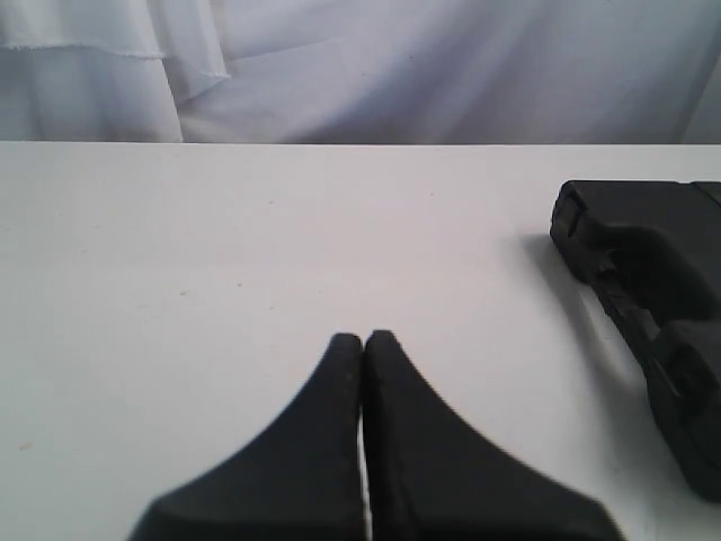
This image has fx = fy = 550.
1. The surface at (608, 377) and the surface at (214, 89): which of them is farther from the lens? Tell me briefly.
The surface at (214, 89) is further away.
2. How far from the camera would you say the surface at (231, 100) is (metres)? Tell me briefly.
Its depth is about 0.875 m.
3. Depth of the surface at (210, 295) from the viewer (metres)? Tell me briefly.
About 0.425 m from the camera.
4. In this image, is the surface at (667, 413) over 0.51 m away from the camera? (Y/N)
N
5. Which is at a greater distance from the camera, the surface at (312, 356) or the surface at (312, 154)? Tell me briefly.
It would be the surface at (312, 154).
